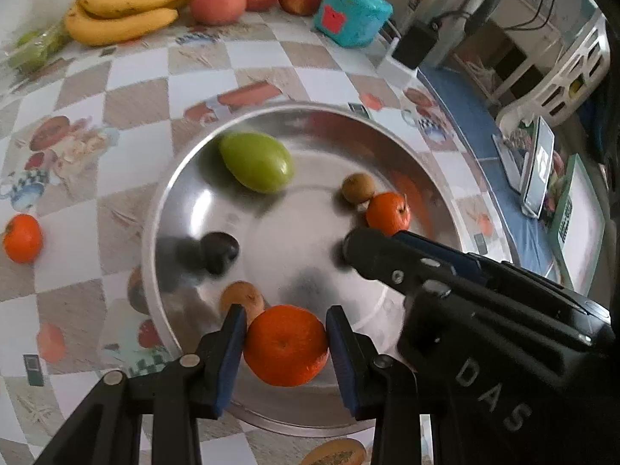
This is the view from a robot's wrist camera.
Operator: Teleop here, how wide is the dark round fruit @ <220, 247> so I can set the jaws?
Robot: 2.3 centimetres.
Operator: How far does the small brown fruit @ <358, 189> lie from the point of view of this shot?
Robot: 18.8 centimetres.
Operator: In terms of depth, which comes first from the camera: the orange @ <286, 343> or the teal box?
Robot: The orange.
